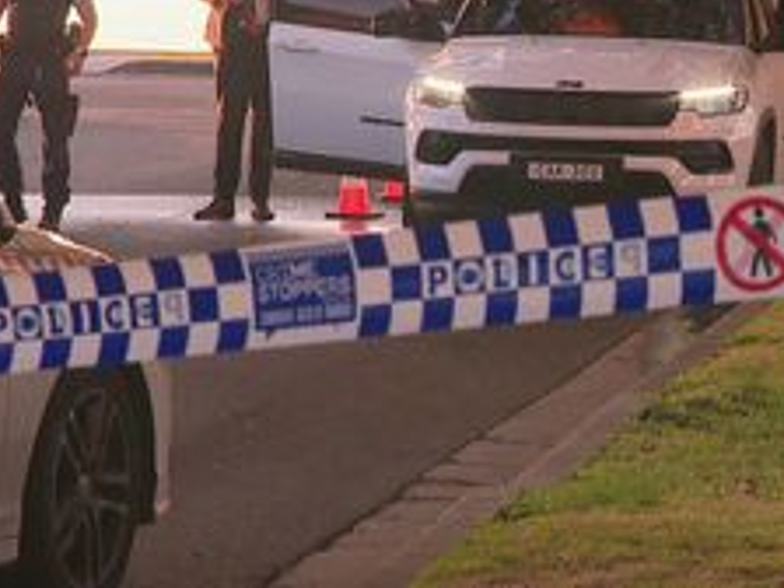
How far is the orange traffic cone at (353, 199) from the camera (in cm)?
1865.6
